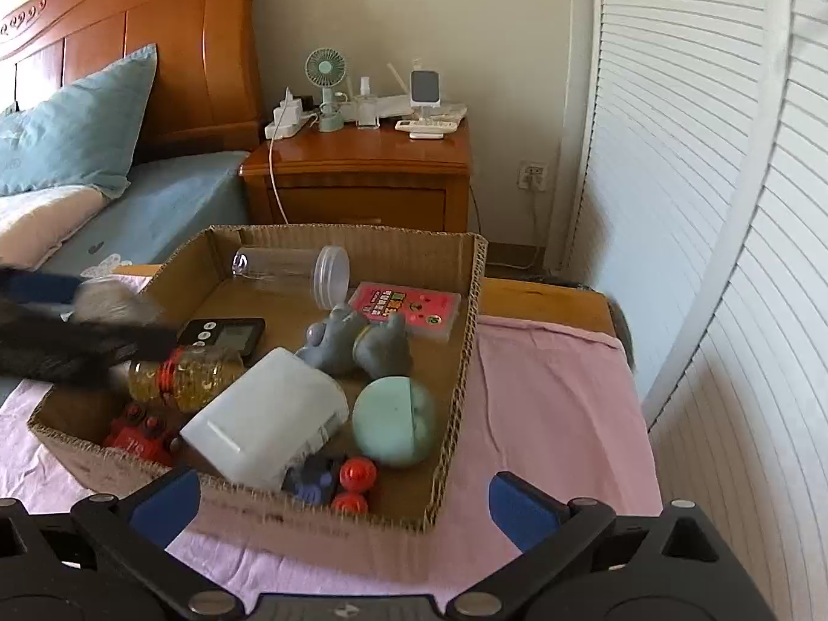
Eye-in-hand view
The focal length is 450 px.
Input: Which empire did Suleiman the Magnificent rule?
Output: The Ottoman Empire
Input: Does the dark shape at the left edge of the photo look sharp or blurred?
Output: It looks blurred
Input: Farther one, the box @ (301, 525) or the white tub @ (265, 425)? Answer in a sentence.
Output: The white tub is further away.
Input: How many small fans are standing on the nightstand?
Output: One fan
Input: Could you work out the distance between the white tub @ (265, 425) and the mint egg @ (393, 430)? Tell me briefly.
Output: Close to 71mm.
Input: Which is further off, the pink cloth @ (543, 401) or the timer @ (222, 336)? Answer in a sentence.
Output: The timer is the farther one.
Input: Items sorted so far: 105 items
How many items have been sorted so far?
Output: So far, 105 items have been sorted.
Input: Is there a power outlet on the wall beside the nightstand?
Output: Yes, there is
